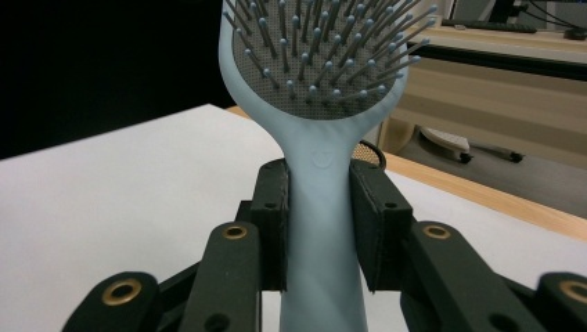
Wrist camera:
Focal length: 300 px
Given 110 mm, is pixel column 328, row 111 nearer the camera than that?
Yep.
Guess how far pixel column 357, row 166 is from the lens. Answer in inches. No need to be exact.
3 in.
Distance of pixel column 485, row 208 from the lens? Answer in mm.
376 mm.
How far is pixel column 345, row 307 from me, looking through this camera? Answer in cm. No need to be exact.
8 cm.
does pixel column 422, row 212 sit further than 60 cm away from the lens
Nope.
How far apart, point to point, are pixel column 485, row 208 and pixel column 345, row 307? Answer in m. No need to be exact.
0.37 m.
